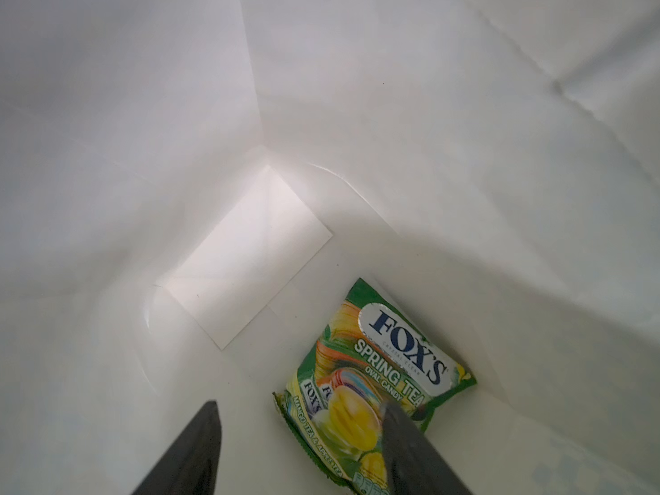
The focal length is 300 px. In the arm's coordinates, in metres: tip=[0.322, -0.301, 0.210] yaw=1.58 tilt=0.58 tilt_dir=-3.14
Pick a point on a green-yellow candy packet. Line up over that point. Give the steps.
Green-yellow candy packet: at (381, 371)
Going straight down, the gripper lands at: (295, 324)
Error right in the image ≈ 0.075 m
Error up in the image ≈ -0.034 m
Image right, in the arm's axes = (cos(yaw), sin(yaw)) = (cos(1.58), sin(1.58)) = (-0.009, 1.000)
Image up, in the arm's axes = (-sin(yaw), cos(yaw)) = (-1.000, -0.009)
Move = error right * image right + error up * image up = 0.075 * (-0.009, 1.000) + (-0.034) * (-1.000, -0.009) = (0.033, 0.075) m
New position = tip + move = (0.322, -0.301) + (0.033, 0.075) = (0.355, -0.226) m
Distance to move = sqrt(0.033^2 + 0.075^2) = 0.082 m
Lined up to begin with (within 0.02 m)? 0.082 >= 0.02, so no
